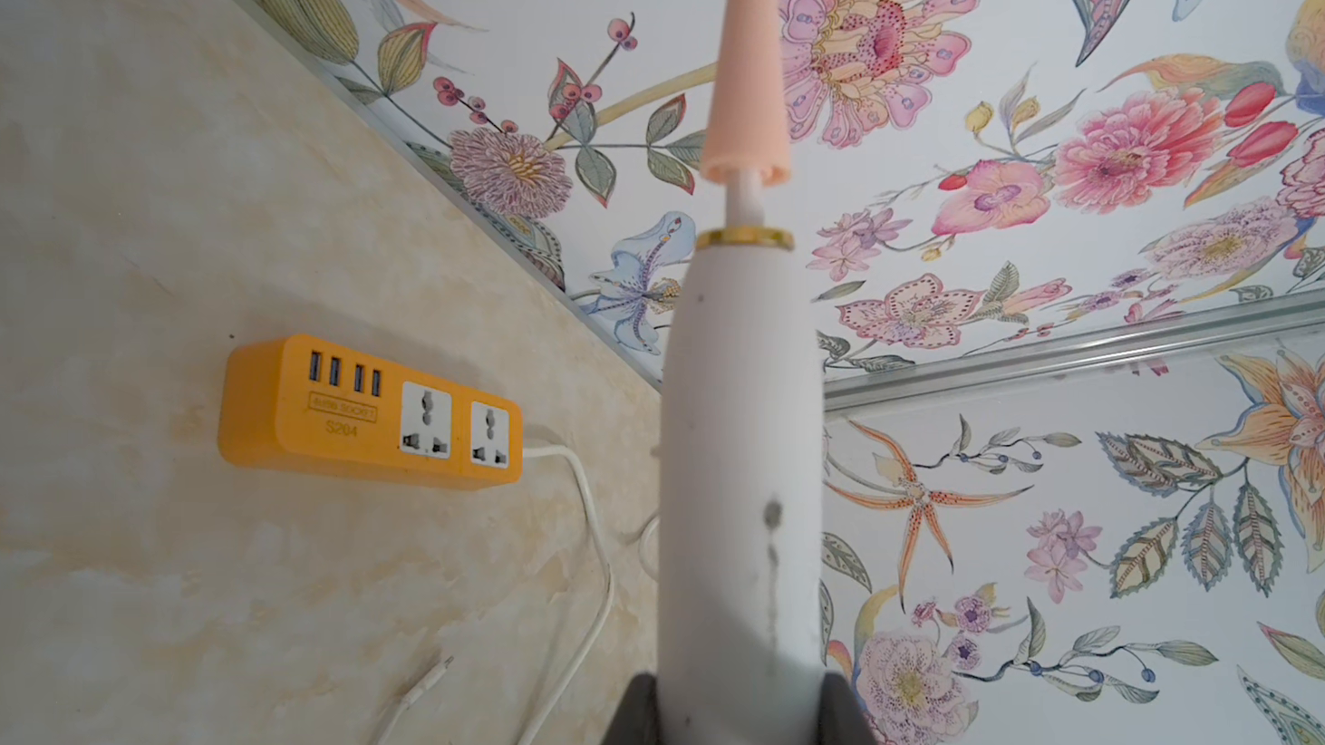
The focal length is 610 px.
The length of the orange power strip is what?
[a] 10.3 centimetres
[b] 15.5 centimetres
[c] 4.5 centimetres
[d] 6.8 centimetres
[b] 15.5 centimetres
